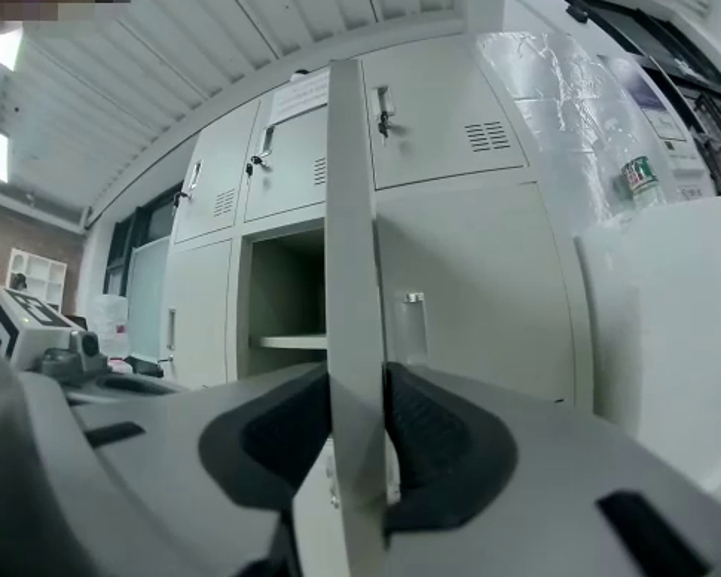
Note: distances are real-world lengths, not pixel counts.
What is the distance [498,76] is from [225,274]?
0.722 metres

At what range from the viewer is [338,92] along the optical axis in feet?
0.357

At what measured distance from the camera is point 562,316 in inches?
9.76

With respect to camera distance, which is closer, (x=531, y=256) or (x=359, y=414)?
(x=359, y=414)

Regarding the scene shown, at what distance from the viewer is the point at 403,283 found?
1.053 ft

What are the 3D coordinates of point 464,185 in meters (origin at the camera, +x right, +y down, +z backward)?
(0.163, -0.156, -0.305)

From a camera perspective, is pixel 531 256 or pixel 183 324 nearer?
pixel 531 256

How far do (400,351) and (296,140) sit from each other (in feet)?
1.553

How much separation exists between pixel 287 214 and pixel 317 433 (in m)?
0.388

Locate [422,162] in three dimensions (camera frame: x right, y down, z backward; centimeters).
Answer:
(10.5, -20.7, -32.9)

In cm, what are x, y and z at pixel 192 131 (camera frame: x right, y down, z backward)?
(-144.0, -127.2, -134.5)

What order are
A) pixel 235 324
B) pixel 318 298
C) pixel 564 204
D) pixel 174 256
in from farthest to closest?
pixel 318 298 > pixel 174 256 > pixel 235 324 > pixel 564 204

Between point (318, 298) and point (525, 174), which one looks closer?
point (525, 174)

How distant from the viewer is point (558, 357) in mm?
245

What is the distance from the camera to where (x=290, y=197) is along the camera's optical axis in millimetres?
404

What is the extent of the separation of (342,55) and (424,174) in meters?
1.414

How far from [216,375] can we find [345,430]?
451mm

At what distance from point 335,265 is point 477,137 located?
14.98 inches

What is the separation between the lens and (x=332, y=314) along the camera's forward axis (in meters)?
0.100

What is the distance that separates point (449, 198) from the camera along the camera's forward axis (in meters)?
0.311

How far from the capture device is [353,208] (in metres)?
0.102

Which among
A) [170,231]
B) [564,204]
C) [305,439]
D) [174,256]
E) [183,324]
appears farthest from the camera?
[170,231]

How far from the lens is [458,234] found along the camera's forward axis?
303 mm
